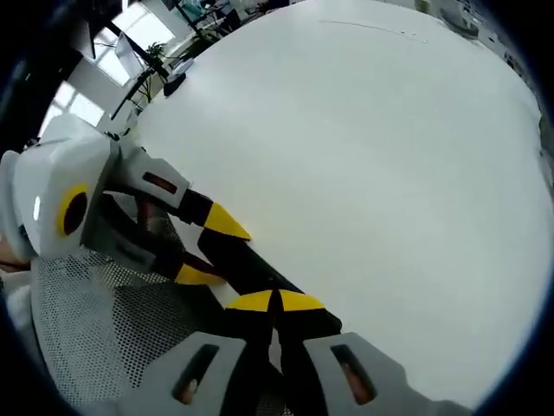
**Compute the depth of the surface at [425, 139] in camera coordinates. I need it in cm. Format: JSON**
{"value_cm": 13}

**How far does the surface at [128, 257] sit from the surface at [311, 74] (cm)? Format: JSON**
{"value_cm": 30}

**Measured from the camera, is the surface at [380, 259] farther than the surface at [311, 74]? Format: JSON**
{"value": false}

**Farther one, the surface at [128, 257] or the surface at [359, 112]? Format: JSON**
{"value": "surface at [359, 112]"}

**What distance separates the surface at [295, 139] from the camera (cm)? Format: JSON**
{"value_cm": 18}

